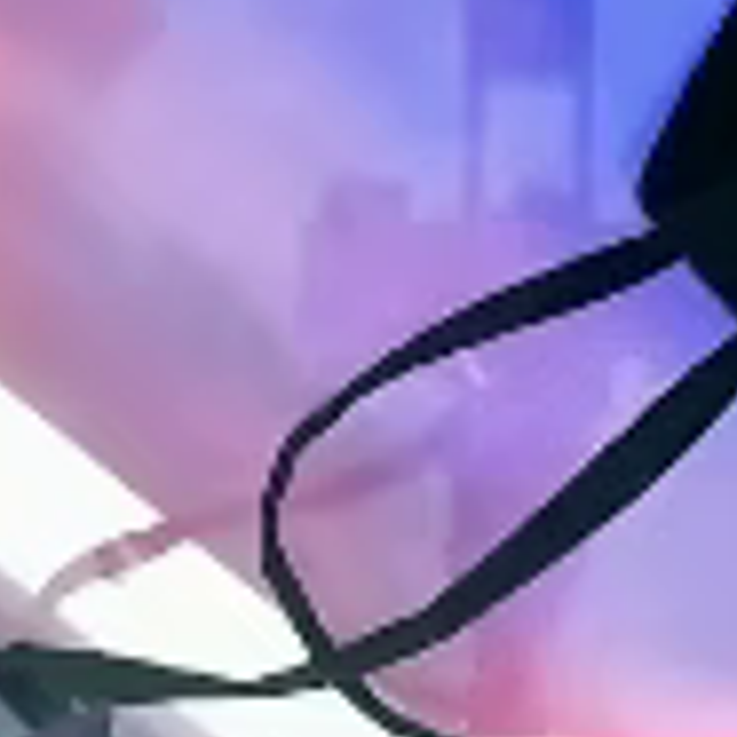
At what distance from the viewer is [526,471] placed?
33.7 cm

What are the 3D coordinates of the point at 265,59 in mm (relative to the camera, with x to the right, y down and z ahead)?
(-17, -53, 329)

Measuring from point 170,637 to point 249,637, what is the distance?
1.5cm

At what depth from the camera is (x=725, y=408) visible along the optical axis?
33.0cm

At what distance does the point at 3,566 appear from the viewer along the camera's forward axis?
0.352 meters

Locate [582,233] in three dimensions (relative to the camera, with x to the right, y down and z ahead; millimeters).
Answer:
(37, -23, 326)

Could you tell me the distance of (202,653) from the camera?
35.0 centimetres

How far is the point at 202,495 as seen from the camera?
345mm

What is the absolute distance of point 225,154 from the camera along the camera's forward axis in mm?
334

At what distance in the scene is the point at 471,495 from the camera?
339 mm

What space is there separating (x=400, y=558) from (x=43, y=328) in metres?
0.076

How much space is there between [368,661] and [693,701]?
5.9 cm

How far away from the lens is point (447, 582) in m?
0.343

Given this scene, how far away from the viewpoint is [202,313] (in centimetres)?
34.0

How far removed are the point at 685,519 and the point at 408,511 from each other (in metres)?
0.049

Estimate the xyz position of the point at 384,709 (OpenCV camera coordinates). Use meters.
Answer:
(0.003, 0.062, 0.347)

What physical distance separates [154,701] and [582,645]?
7.9 cm

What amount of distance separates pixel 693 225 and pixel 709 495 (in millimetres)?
49
